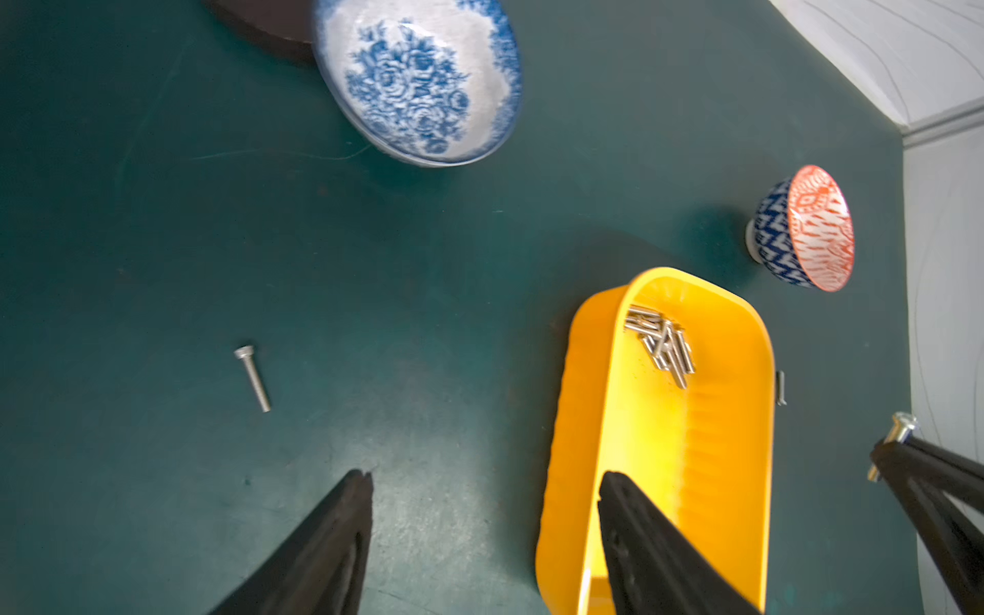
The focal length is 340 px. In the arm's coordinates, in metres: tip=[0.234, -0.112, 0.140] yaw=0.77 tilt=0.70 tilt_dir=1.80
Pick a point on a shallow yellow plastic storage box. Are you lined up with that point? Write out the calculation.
Shallow yellow plastic storage box: at (688, 441)
Spot straight below the gripper: (403, 409)
Gap right in the picture: about 0.244 m
Gap up in the picture: about -0.042 m
Picture right, in the arm's axes = (cos(yaw), sin(yaw)) = (cos(0.77), sin(0.77)) = (0.718, 0.696)
Picture up, in the arm's axes = (-sin(yaw), cos(yaw)) = (-0.696, 0.718)
Move = gap right * picture right + gap up * picture up = 0.244 * (0.718, 0.696) + (-0.042) * (-0.696, 0.718) = (0.204, 0.140) m
New position = tip + move = (0.234, -0.112) + (0.204, 0.140) = (0.438, 0.028) m
Distance to move = sqrt(0.204^2 + 0.140^2) = 0.247 m
Lined up (within 0.02 m)? 0.247 >= 0.02, so no
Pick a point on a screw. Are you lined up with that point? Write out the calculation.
Screw: at (244, 353)
Spot straight below the gripper: (403, 409)
Gap right in the picture: about -0.084 m
Gap up in the picture: about 0.034 m
Picture right, in the arm's axes = (cos(yaw), sin(yaw)) = (cos(0.77), sin(0.77)) = (0.718, 0.696)
Picture up, in the arm's axes = (-sin(yaw), cos(yaw)) = (-0.696, 0.718)
Move = gap right * picture right + gap up * picture up = -0.084 * (0.718, 0.696) + 0.034 * (-0.696, 0.718) = (-0.084, -0.034) m
New position = tip + move = (0.234, -0.112) + (-0.084, -0.034) = (0.150, -0.146) m
Distance to move = sqrt((-0.084)^2 + (-0.034)^2) = 0.091 m
Lined up (within 0.02 m)? 0.091 >= 0.02, so no
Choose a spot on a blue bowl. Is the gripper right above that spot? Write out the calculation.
Blue bowl: at (418, 62)
Spot straight below the gripper: (403, 409)
Gap right in the picture: about 0.001 m
Gap up in the picture: about 0.208 m
Picture right, in the arm's axes = (cos(yaw), sin(yaw)) = (cos(0.77), sin(0.77)) = (0.718, 0.696)
Picture up, in the arm's axes = (-sin(yaw), cos(yaw)) = (-0.696, 0.718)
Move = gap right * picture right + gap up * picture up = 0.001 * (0.718, 0.696) + 0.208 * (-0.696, 0.718) = (-0.144, 0.150) m
New position = tip + move = (0.234, -0.112) + (-0.144, 0.150) = (0.090, 0.038) m
Distance to move = sqrt((-0.144)^2 + 0.150^2) = 0.208 m
Lined up (within 0.02 m)? 0.208 >= 0.02, so no
